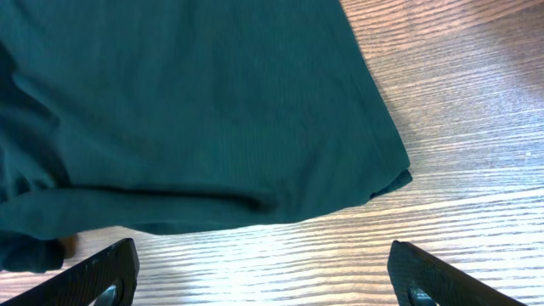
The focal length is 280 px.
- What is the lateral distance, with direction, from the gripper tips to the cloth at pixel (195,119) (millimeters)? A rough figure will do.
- Left by 69 mm.
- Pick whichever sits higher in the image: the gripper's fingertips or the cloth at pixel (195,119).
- The cloth at pixel (195,119).
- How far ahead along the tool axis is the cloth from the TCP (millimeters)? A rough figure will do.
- Approximately 172 mm.
